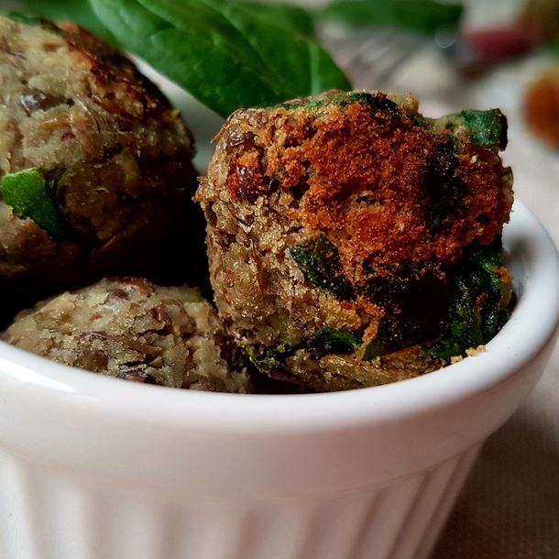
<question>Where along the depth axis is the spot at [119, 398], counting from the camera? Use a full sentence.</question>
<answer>From the lens, the spot at [119, 398] is about 11.8 cm away.</answer>
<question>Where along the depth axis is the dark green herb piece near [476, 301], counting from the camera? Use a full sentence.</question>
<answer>From the lens, the dark green herb piece near [476, 301] is about 13.5 cm away.</answer>
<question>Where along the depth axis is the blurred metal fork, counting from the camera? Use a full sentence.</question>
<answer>From the lens, the blurred metal fork is about 41.2 cm away.</answer>
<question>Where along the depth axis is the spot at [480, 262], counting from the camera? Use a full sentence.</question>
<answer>From the lens, the spot at [480, 262] is about 13.7 cm away.</answer>
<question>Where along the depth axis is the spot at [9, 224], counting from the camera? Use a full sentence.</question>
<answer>From the lens, the spot at [9, 224] is about 14.2 cm away.</answer>
